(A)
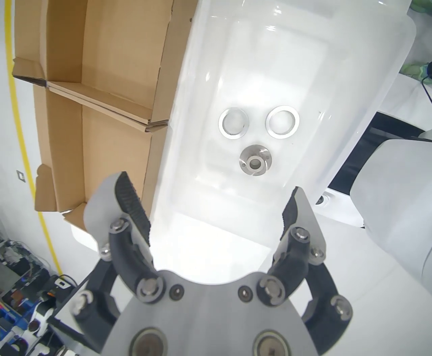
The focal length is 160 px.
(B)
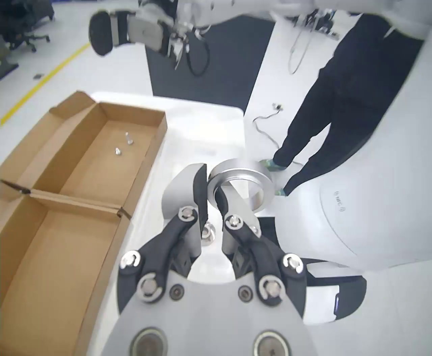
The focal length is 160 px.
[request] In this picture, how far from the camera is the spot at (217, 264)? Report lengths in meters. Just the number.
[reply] 0.349
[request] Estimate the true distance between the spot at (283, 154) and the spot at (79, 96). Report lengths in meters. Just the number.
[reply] 1.178
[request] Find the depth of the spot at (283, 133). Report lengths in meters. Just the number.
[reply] 1.757
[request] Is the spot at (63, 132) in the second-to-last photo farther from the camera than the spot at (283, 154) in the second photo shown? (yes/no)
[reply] no
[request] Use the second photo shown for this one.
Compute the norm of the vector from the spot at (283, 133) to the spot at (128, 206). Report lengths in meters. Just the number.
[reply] 1.808
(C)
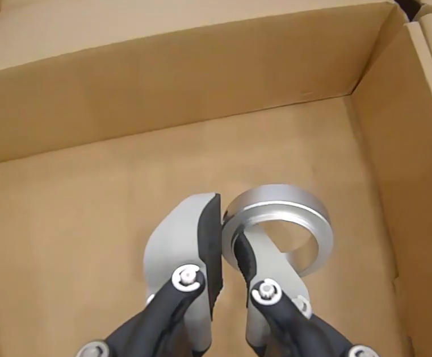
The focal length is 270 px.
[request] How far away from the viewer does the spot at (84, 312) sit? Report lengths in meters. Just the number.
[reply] 0.173
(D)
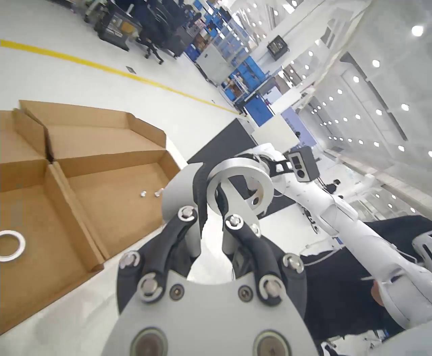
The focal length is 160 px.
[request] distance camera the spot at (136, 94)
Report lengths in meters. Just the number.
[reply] 2.050
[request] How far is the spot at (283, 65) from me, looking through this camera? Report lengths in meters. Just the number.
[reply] 5.301
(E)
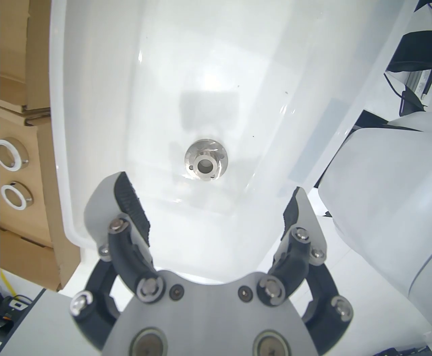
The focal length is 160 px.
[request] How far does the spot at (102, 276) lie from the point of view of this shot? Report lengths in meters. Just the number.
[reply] 0.072
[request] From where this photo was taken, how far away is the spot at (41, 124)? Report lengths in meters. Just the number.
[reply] 0.145
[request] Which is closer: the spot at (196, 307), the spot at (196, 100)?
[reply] spot at (196, 307)
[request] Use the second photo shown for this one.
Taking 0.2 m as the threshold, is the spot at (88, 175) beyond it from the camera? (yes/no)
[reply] yes
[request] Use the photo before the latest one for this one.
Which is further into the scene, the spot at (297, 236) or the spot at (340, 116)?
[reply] spot at (340, 116)
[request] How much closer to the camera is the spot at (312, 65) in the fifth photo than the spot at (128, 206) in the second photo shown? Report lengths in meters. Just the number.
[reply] 0.191
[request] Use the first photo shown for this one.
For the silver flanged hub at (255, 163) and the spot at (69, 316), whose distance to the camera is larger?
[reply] spot at (69, 316)
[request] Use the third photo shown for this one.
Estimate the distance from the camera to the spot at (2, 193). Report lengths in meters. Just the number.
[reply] 0.196
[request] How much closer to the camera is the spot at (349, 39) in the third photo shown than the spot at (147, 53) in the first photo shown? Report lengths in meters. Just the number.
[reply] 0.102
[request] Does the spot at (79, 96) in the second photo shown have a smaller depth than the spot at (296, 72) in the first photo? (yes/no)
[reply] no
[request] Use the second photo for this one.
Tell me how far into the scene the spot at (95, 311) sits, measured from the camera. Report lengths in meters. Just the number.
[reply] 0.264
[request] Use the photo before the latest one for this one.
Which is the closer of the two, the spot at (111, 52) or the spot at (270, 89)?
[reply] spot at (111, 52)
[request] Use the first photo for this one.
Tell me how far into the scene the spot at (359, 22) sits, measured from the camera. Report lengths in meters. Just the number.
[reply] 0.181
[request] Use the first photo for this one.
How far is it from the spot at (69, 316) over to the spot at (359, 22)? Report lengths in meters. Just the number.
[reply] 1.094
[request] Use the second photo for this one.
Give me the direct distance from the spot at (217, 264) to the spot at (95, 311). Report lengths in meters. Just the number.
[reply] 0.239
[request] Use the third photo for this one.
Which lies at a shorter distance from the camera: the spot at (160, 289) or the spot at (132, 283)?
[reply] spot at (160, 289)
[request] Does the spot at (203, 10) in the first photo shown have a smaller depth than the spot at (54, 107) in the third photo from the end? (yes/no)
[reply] no
